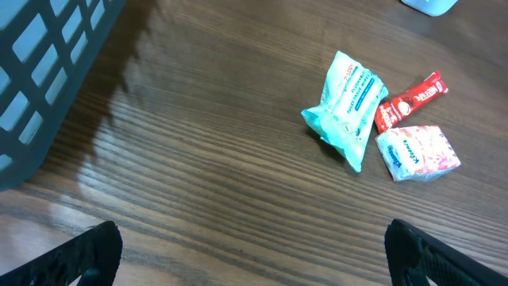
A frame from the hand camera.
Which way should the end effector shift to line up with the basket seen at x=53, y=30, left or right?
The answer is left.
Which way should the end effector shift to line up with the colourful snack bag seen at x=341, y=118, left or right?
The answer is right.
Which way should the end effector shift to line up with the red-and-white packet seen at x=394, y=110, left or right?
The answer is right.
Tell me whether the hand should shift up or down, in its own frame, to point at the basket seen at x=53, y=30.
In gripper coordinates, the vertical direction toward the basket seen at x=53, y=30 is up.
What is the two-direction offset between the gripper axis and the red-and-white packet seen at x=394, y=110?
The gripper should go 16.8 cm to the right and 2.8 cm down.
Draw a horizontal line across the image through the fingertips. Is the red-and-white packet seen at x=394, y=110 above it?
Yes.
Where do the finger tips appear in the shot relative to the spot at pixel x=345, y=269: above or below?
In the shot, the finger tips are above the spot at pixel x=345, y=269.
